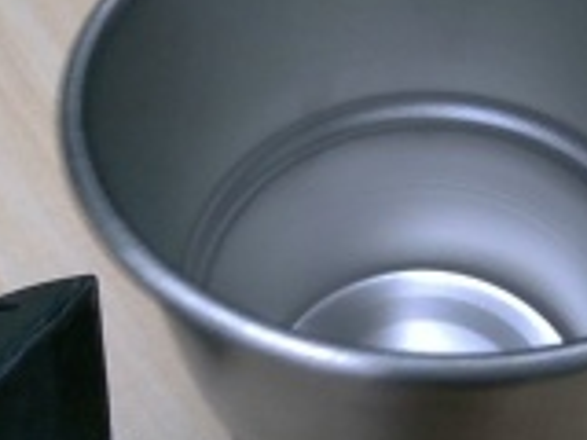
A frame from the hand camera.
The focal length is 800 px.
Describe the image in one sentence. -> A close-up looks down into an empty, round silver metal cup on a light wood-look surface, with a black gripper tip at the lower left.
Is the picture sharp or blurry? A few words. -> Somewhat soft and blurry
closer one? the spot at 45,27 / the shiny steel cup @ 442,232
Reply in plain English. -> Between the spot at 45,27 and the shiny steel cup @ 442,232, the one closer to the camera is the shiny steel cup @ 442,232.
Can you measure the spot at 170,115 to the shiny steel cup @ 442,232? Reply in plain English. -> Between the spot at 170,115 and the shiny steel cup @ 442,232, the distance is 6.6 cm.
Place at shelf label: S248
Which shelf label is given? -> The shelf label given is S248.
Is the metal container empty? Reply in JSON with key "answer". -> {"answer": "yes"}
